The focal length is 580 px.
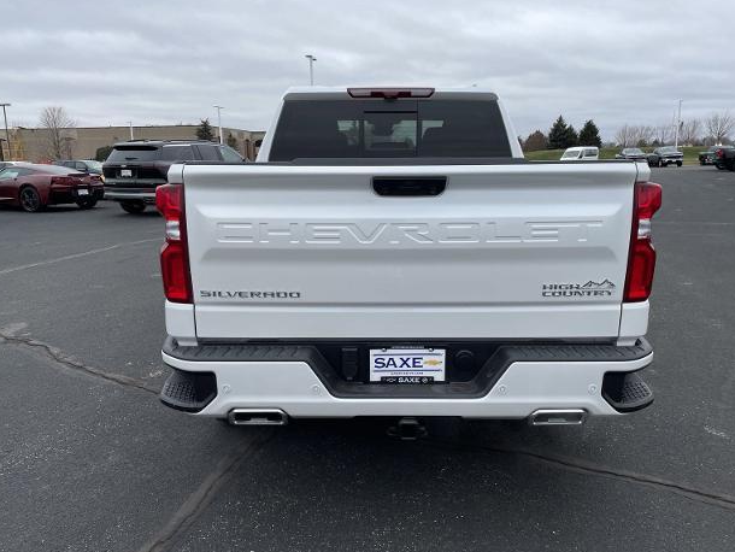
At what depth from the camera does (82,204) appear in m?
18.1

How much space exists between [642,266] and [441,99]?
2.48 m

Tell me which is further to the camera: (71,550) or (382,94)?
(382,94)

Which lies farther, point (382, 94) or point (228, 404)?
point (382, 94)

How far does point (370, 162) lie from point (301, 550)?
5.79 feet

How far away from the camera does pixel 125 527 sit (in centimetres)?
275

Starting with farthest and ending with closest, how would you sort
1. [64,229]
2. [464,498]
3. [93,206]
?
[93,206], [64,229], [464,498]

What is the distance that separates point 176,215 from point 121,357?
2.95 m

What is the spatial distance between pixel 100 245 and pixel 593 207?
10606 millimetres

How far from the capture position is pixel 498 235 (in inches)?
96.8

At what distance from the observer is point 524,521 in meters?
2.77

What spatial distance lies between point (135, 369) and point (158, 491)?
1.87m

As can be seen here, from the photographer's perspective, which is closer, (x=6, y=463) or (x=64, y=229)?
(x=6, y=463)

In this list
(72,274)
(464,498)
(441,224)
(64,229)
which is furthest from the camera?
(64,229)

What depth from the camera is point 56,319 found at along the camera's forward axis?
6.08m

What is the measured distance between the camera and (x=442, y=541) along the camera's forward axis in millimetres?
2630

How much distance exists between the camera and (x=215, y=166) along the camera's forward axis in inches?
96.2

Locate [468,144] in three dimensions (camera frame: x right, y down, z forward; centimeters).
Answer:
(80, -104, 457)

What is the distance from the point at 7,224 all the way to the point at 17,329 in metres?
10.7

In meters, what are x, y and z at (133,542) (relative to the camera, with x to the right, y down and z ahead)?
(-1.07, 1.22, 2.65)

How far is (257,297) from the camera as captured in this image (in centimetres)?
257

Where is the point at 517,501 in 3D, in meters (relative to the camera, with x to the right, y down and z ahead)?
(0.77, 1.15, 2.93)

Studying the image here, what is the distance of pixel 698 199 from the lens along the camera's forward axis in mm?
19429
